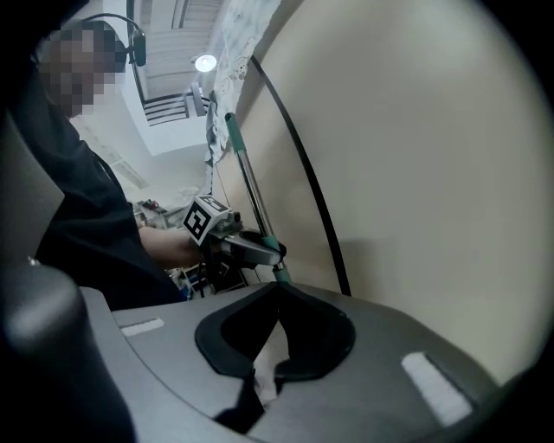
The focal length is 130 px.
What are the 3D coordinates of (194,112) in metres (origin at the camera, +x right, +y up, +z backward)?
(-1.553, 1.983, -1.740)

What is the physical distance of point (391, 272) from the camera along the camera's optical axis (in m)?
0.16

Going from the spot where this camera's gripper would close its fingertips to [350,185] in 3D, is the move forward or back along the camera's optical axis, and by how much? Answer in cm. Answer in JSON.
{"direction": "forward", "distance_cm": 7.0}

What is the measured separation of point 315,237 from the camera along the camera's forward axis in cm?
29.6

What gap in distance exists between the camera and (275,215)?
0.42 meters

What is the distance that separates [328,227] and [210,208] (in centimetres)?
22.2

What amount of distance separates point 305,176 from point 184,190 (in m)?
2.82

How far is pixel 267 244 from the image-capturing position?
224 millimetres

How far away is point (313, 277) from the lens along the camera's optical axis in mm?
358

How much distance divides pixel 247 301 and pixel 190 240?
0.25m

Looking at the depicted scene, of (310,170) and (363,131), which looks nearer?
(363,131)

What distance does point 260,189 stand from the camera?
0.45 m

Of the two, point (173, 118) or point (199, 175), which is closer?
point (173, 118)

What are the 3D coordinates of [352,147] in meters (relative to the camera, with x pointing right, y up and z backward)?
(0.100, 0.098, -0.150)

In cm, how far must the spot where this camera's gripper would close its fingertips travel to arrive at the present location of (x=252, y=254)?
11.0

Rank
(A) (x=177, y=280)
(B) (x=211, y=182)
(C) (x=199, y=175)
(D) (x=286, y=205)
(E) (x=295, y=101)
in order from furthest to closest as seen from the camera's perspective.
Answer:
(C) (x=199, y=175) → (A) (x=177, y=280) → (B) (x=211, y=182) → (D) (x=286, y=205) → (E) (x=295, y=101)

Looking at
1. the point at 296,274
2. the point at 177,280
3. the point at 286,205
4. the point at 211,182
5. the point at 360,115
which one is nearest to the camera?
the point at 360,115

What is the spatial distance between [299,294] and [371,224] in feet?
0.50

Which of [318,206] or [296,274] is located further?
[296,274]

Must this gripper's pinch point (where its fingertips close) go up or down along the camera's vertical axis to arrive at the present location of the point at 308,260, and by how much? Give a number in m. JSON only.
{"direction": "down", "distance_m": 0.062}

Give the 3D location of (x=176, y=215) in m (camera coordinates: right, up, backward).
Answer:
(-2.158, 0.103, -2.335)

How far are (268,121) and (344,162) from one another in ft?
0.76

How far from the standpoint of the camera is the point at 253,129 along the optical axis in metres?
0.35

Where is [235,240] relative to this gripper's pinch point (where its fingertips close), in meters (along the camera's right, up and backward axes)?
(-0.065, 0.019, -0.105)

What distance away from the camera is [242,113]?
36.4cm

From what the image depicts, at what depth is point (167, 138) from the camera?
147.9cm

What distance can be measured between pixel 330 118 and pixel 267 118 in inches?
7.76
